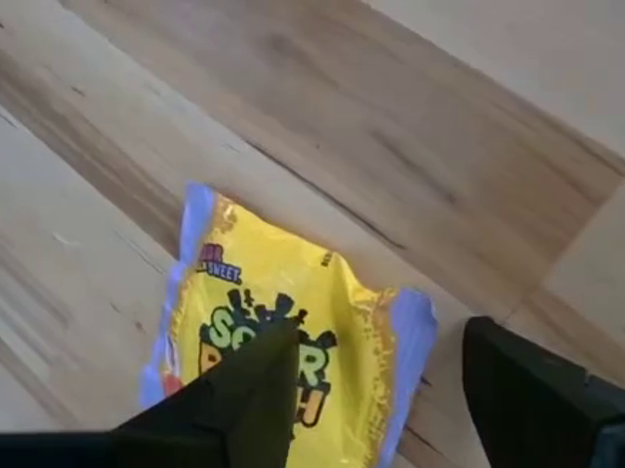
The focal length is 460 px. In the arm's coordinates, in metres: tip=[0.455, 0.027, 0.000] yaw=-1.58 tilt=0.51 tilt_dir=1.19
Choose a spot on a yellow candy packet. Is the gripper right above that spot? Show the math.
Yellow candy packet: pixel (253, 277)
Spot straight below the gripper: (387, 335)
Gap right in the picture ≈ -0.033 m
Gap up in the picture ≈ 0.012 m
Picture right, in the arm's axes = (cos(yaw), sin(yaw)) = (cos(-1.58), sin(-1.58)) = (-0.009, -1.000)
Picture up, in the arm's axes = (-sin(yaw), cos(yaw)) = (1.000, -0.009)
Move = gap right × picture right + gap up × picture up = -0.033 × (-0.009, -1.000) + 0.012 × (1.000, -0.009) = (0.012, 0.033) m
Goal = tip + move = (0.455, 0.027) + (0.012, 0.033) = (0.467, 0.060) m
Distance to move = √(0.012² + 0.033²) = 0.035 m
Lined up (within 0.02 m)? 0.035 ≥ 0.02, so no
